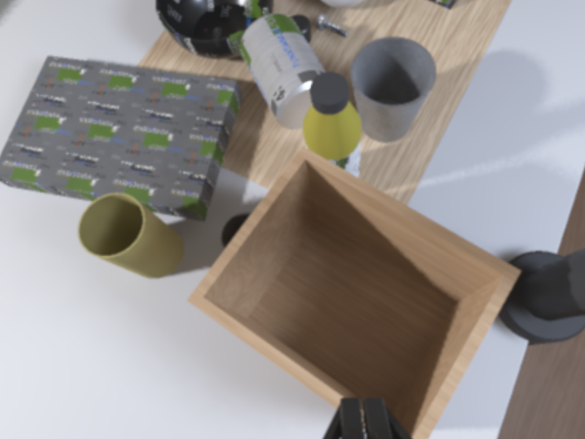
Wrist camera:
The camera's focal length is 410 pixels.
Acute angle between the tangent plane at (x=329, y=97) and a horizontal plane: 2 degrees
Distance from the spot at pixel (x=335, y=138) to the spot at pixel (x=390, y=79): 17.0cm
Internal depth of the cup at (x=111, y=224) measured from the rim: 8.9cm
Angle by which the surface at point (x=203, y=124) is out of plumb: 90 degrees
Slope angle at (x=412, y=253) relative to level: 90 degrees
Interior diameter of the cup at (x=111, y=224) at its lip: 5.9cm
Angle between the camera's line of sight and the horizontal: 69 degrees
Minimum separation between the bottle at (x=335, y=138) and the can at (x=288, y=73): 5.1cm
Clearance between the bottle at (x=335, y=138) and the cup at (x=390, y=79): 3.0cm
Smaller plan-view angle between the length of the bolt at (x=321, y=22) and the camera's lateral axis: 37 degrees
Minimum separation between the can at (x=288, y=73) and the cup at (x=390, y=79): 2.4cm
